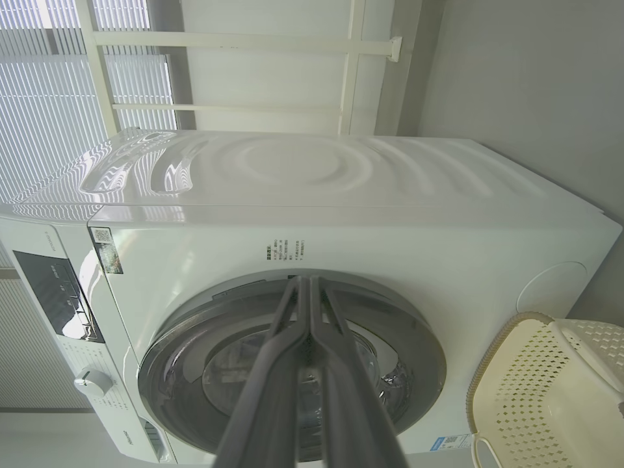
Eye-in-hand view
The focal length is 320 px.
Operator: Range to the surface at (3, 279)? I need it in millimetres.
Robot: 1573 millimetres, roughly.
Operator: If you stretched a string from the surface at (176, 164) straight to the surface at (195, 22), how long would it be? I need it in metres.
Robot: Just about 0.871 metres.
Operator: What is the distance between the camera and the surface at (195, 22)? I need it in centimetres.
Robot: About 112.9 centimetres from the camera.
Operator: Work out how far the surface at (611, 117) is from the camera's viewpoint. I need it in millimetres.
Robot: Its depth is about 494 millimetres.
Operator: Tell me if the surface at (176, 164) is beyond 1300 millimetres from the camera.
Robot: nope
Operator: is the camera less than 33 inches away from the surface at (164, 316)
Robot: yep
